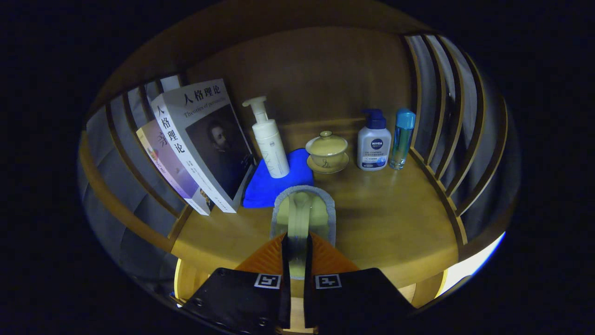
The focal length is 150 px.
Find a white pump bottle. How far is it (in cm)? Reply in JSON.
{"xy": [265, 129], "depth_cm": 23.4}
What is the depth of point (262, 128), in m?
0.23
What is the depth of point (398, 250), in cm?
15.2
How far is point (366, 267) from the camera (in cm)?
14.8
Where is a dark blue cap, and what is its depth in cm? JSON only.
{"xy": [377, 121], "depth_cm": 21.3}
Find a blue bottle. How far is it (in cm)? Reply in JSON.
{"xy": [406, 117], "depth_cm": 18.9}
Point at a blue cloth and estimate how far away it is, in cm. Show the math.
Pixel: (265, 187)
Endpoints: (245, 189), (311, 170)
Apparent span = √((311 − 245)² + (189 − 170)²) = 69 px
True span ≈ 13.2 cm
Distance from the camera = focal length × true span ÷ apparent span = 150 × 13.2 ÷ 69 = 28.7 cm
